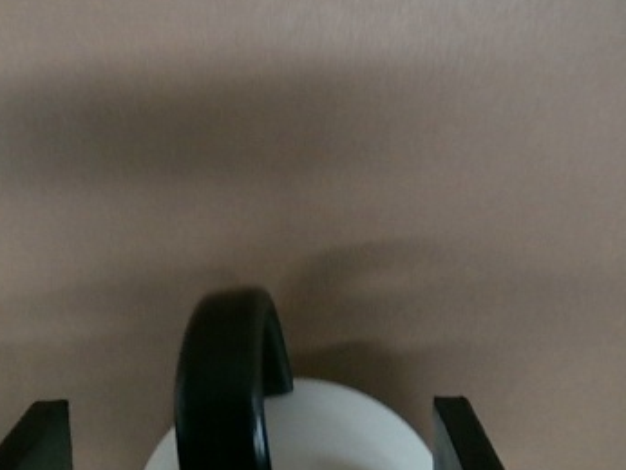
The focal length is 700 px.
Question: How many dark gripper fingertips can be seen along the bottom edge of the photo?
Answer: There are two gripper fingertips.

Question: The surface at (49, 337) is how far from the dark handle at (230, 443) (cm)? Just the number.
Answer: 9.1

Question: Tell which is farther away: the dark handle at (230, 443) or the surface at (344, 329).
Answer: surface at (344, 329)

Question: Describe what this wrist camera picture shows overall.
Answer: A plain brownish surface with soft shadows fills most of the view. At the bottom is a partly visible white rounded object with a glossy black curved piece like a handle. Dark gripper fingertips poke in at the lower left and lower right.

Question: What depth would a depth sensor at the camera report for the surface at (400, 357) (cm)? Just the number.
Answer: 19.8

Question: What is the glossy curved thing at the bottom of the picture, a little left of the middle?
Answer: A black curved handle

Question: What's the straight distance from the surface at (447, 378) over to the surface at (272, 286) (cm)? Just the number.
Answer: 5.5

